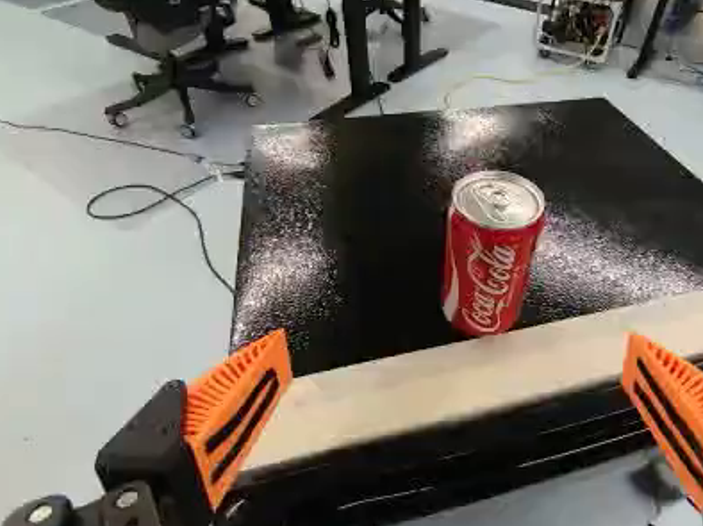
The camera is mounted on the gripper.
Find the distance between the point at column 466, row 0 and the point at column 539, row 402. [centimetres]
~420 cm
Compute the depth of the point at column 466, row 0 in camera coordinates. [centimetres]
Around 358 cm.
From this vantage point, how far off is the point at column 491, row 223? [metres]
I'd say 0.23 m.
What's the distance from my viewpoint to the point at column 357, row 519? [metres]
The point at column 357, row 519 sits about 0.24 m away.
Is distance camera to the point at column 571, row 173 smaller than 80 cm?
Yes.
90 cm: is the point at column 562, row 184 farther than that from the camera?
No.
